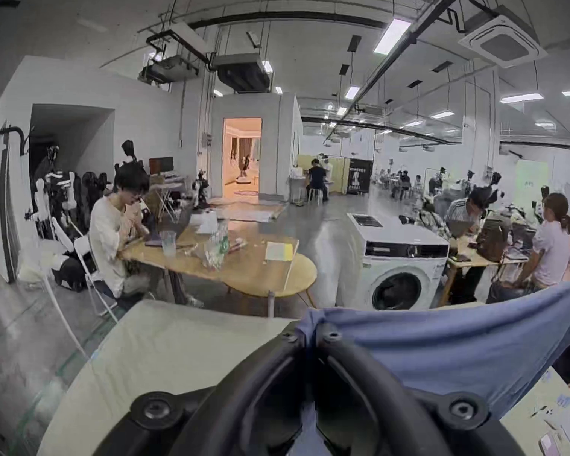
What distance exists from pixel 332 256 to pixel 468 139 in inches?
226.83

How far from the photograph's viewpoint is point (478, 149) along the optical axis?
412.2 cm

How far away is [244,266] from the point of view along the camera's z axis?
1.030m

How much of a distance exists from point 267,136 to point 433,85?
22.128 ft

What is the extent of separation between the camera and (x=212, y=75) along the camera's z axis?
484.9 cm

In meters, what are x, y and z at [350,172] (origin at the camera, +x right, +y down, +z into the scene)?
(2.189, -1.899, 6.900)

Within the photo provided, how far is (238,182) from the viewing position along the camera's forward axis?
21.496 ft

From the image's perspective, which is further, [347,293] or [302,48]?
[302,48]

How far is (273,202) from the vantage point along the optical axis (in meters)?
5.713

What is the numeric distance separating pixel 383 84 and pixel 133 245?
30.458 ft

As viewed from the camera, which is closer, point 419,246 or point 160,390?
point 160,390

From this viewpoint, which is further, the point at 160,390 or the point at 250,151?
the point at 250,151

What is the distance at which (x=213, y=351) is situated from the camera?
0.702 m

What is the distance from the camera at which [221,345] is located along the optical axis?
73.9cm

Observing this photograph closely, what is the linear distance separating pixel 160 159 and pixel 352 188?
590.6cm

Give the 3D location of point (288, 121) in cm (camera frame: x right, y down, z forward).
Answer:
(3.6, -294.3, 546.5)

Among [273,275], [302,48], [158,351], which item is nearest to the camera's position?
[158,351]

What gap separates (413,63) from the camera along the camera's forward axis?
4.882m

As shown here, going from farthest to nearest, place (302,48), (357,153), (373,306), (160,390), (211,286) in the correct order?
(357,153)
(302,48)
(211,286)
(373,306)
(160,390)

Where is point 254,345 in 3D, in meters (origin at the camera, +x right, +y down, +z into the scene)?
(-0.127, 0.458, 0.754)

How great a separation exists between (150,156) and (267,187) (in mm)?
3235

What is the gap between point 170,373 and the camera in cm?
56.6

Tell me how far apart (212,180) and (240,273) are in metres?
5.553
